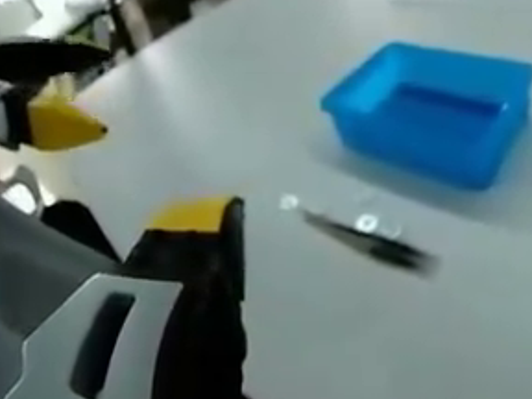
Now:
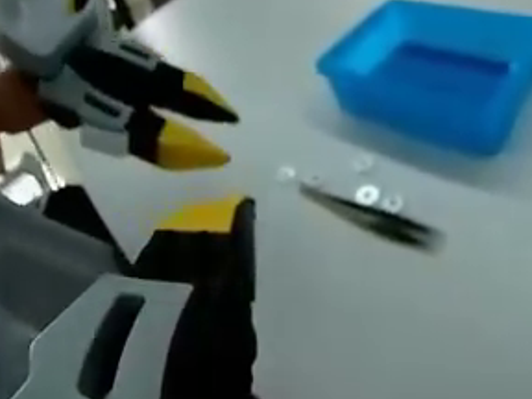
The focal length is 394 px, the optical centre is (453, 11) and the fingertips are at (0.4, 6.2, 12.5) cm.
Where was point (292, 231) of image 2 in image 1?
[295, 254]
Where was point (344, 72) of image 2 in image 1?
[347, 111]
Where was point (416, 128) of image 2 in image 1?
[413, 163]
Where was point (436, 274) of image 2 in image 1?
[432, 295]
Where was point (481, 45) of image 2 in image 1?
[474, 88]
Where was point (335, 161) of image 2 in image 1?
[337, 192]
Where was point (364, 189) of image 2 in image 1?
[364, 218]
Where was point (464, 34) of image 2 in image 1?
[459, 77]
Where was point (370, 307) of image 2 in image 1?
[369, 324]
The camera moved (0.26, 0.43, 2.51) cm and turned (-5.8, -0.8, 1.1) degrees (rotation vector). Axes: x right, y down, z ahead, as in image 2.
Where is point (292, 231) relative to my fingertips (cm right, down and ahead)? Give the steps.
Same point in image 1: (295, 254)
Lens distortion: too large to triangulate
Depth by eye ≈ 23.7 cm
Right of the camera ≈ -11.7 cm
Down from the camera ≈ 16.0 cm
From the fingertips = (right, down, depth) - fingertips = (-11.7, 16.0, 23.7) - (0.4, 6.2, 12.5) = (-12.1, 9.8, 11.2) cm
Between the fingers? no
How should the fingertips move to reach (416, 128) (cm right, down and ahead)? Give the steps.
Same point in image 1: (413, 163)
Lens distortion: small
Without the rotation = (413, 163) rotated by (5.8, 0.8, -1.1) degrees = (422, 119)
Shift in y = 119 - 128 = -9 px, too small to triangulate
Depth by eye ≈ 30.3 cm
Right of the camera ≈ -3.0 cm
Down from the camera ≈ 9.3 cm
From the fingertips = (right, down, depth) - fingertips = (-3.0, 9.3, 30.3) - (0.4, 6.2, 12.5) = (-3.4, 3.1, 17.8) cm
Between the fingers? no
